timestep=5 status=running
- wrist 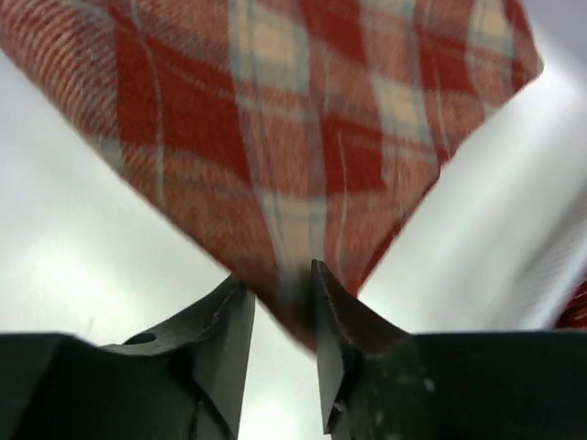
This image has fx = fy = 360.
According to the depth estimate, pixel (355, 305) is 95 mm from the camera.
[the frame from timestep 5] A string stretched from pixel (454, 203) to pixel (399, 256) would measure 77 mm.
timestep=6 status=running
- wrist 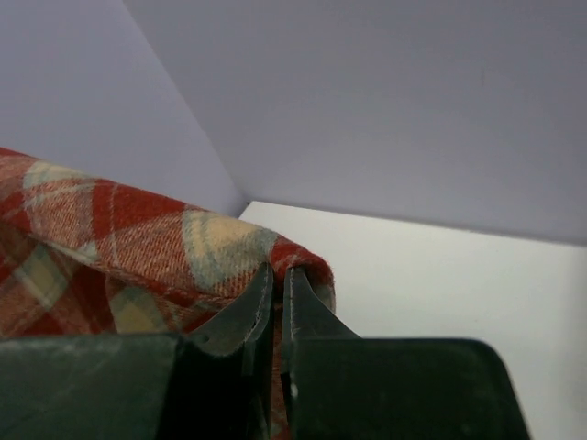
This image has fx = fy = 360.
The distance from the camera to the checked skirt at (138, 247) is 164 mm.
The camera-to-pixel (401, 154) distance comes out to 683 mm.
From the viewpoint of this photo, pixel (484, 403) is 30 mm away.
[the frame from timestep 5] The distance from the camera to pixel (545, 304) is 303 mm.
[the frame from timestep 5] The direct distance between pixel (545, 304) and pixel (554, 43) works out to 280 mm.
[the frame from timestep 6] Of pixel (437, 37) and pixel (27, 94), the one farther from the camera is pixel (27, 94).
